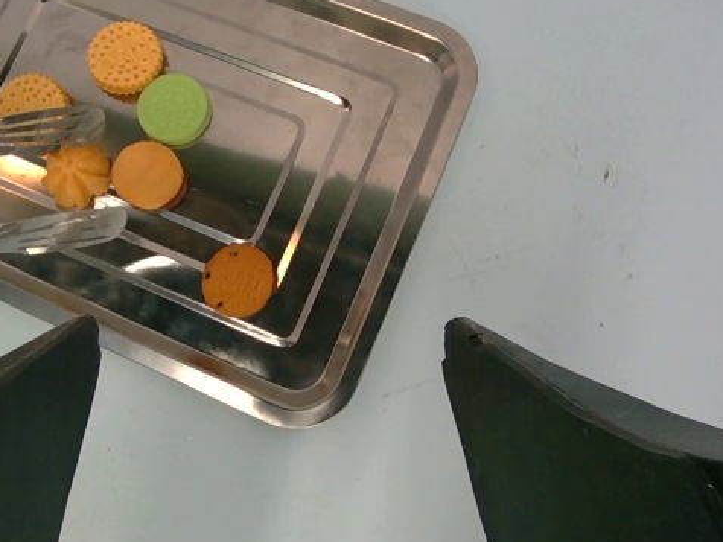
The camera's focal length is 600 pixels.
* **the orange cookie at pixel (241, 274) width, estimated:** 4.1 centimeters
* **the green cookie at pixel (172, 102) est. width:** 4.4 centimeters
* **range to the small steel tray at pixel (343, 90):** 36.7 centimeters
